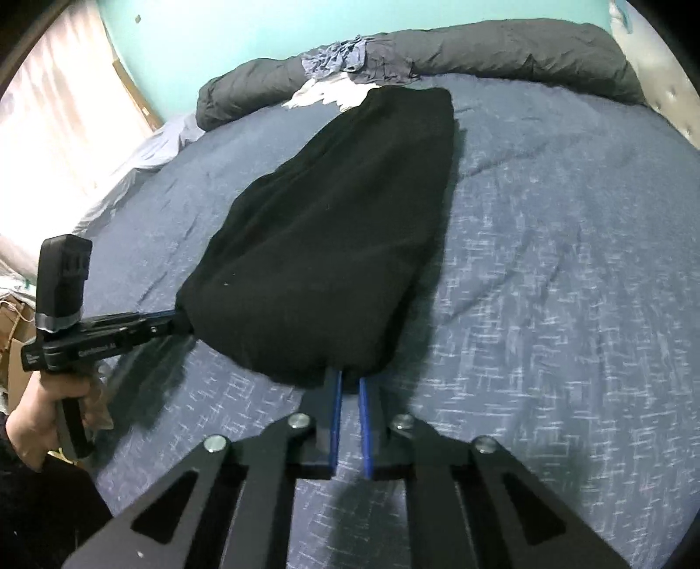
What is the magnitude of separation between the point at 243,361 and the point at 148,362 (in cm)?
14.5

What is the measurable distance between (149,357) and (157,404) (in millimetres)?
64

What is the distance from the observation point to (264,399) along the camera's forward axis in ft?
0.534

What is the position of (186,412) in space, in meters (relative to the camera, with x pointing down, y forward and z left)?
(0.089, 0.171, 0.128)

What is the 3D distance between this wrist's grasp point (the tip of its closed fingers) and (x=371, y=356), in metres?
0.015

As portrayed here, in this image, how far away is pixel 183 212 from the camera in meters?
0.418

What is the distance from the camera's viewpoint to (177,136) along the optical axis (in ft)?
3.051

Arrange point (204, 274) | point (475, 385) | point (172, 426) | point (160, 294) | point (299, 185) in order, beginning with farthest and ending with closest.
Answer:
point (160, 294), point (299, 185), point (204, 274), point (172, 426), point (475, 385)

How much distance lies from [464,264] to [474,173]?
13.5 cm

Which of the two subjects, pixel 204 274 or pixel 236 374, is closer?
pixel 236 374

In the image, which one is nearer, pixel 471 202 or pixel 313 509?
pixel 313 509

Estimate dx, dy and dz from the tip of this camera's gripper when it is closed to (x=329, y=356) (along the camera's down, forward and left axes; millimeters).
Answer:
(-6, 12, 12)

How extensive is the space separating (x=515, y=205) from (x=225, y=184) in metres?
0.455

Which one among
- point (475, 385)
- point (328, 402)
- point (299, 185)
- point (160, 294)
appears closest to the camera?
point (328, 402)

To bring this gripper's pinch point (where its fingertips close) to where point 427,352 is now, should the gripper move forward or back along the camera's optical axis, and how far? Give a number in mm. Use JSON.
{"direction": "forward", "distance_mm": 28}

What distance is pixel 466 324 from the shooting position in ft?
0.530

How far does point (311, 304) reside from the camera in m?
0.152

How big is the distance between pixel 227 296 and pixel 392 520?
174mm

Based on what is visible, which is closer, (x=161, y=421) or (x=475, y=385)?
(x=475, y=385)

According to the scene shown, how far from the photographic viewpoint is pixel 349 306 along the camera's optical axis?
14.9 centimetres

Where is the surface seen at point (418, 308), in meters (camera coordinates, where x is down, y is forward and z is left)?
(0.006, 0.180, -0.047)

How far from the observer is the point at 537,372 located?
0.408ft

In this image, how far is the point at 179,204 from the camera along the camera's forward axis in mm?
456

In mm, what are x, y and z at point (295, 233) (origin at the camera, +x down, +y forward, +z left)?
(-54, 211, 43)

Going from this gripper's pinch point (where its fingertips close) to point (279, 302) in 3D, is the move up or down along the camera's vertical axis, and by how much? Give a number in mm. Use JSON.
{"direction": "up", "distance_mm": 35}

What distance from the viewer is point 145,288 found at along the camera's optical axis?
312mm

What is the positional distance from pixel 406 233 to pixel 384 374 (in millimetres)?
105
